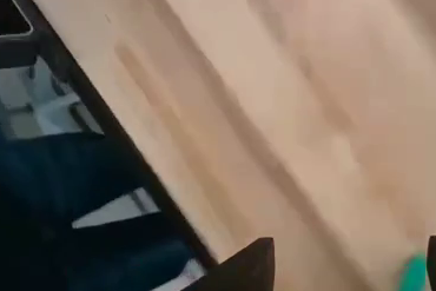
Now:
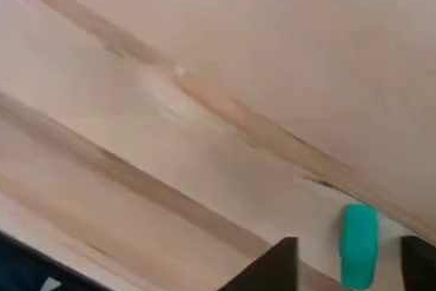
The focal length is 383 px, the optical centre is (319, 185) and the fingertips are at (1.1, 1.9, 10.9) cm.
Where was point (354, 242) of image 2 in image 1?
[408, 277]
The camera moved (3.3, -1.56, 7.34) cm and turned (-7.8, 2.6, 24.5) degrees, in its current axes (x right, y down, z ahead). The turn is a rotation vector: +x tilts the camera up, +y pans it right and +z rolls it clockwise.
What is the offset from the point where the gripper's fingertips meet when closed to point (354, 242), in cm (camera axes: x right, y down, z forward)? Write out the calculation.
Match in image 1: (408, 277)
Lens distortion: small
With the camera's turn undone = (408, 277) rotated by (7.8, -2.6, -24.5) degrees = (407, 184)
Parallax in y = 184 - 242 = -58 px
Pixels from centre = 184 - 185 = -1 px
Depth = (focal length · move down - pixels from centre · move ahead) / parallax = (383 · (-1.56) - (-1) · 7.34) / (-58) = (-597.48 - (-7.34)) / (-58) = -590.14 / (-58) = 10.2 cm
Right of the camera = (x - centre x) · depth / focal length = (354 - 319) · 10.2 / 383 = 0.9 cm
Down from the camera = (y - centre y) · depth / focal length = (242 - 185) · 10.2 / 383 = 1.5 cm
Offset = (right, down, depth) - fingertips = (0.9, 1.5, 10.2) - (1.1, 1.9, 10.9) = (-0.2, -0.4, -0.7) cm
Between the fingers? yes
